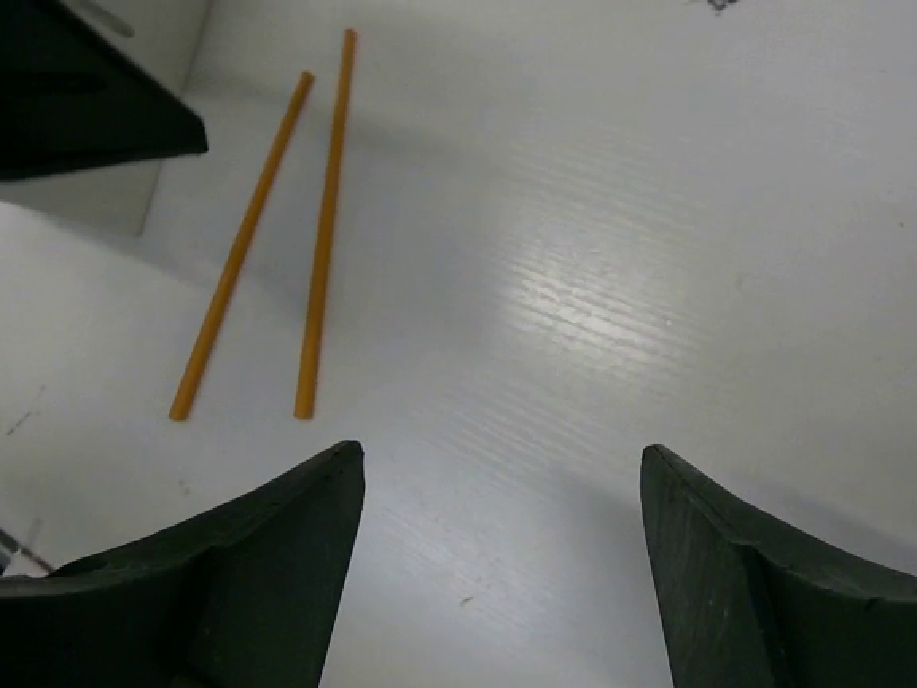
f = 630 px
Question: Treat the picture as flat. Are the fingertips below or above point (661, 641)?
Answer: above

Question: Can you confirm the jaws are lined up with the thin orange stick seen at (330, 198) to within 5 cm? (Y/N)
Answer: N

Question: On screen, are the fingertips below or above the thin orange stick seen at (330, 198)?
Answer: below

